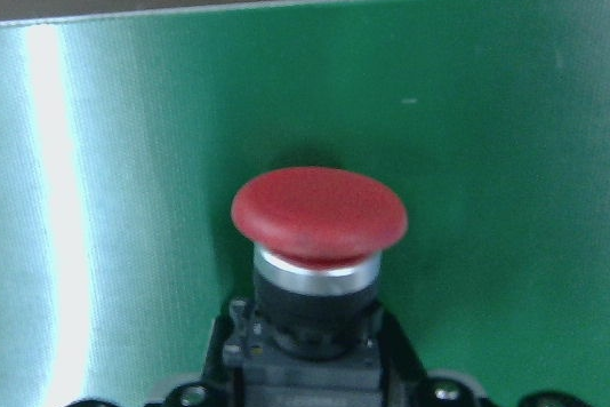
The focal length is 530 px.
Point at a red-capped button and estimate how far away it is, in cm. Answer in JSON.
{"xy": [322, 217], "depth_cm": 12.1}
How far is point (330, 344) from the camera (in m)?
0.125
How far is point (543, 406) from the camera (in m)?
0.103
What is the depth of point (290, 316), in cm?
12.5
